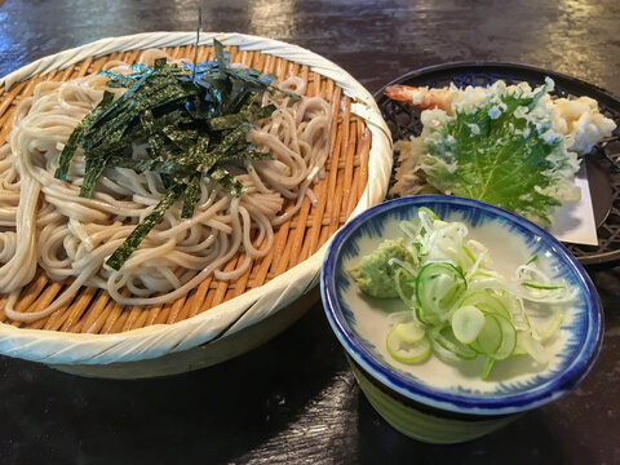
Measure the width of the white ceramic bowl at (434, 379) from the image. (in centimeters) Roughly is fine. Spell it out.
ten centimetres
